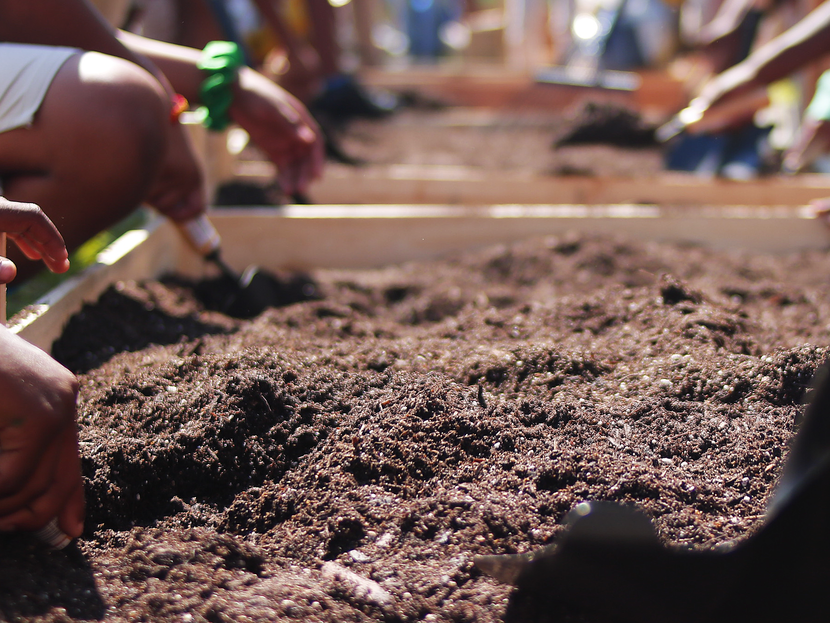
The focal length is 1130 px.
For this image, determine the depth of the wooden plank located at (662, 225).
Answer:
1.42 metres
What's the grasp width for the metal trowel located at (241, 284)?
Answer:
0.06 metres
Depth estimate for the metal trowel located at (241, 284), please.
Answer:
1.22 metres
